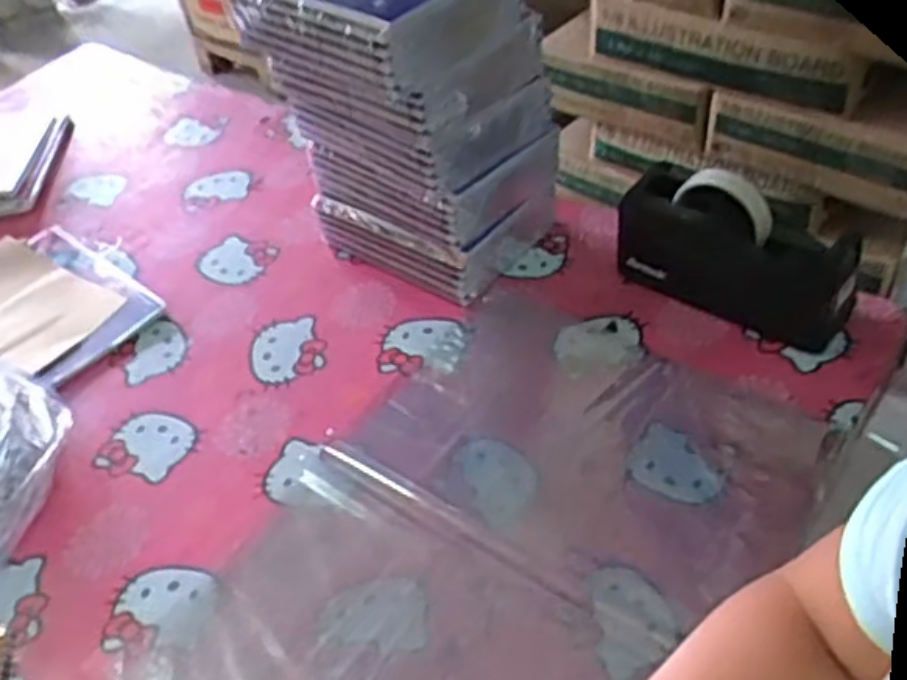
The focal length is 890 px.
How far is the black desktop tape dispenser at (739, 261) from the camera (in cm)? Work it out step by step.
Edge pixels: (619, 202), (855, 303)
Actual span ~ 22.5 cm
Span in the image = sqrt((855 - 619)**2 + (303 - 202)**2) = 257 px
Depth = focal length * actual span / span in the image = 890 * 22.5 / 257 = 77.9 cm
